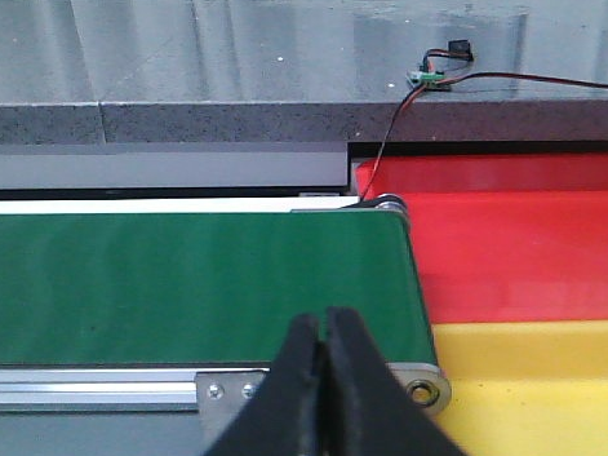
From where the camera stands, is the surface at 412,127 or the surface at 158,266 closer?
surface at 158,266
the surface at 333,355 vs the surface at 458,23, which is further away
surface at 458,23
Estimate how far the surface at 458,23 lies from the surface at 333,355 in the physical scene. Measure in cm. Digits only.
85
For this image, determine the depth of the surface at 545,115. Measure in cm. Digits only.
55
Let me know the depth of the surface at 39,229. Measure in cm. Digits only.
41
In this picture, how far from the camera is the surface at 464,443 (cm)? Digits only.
34
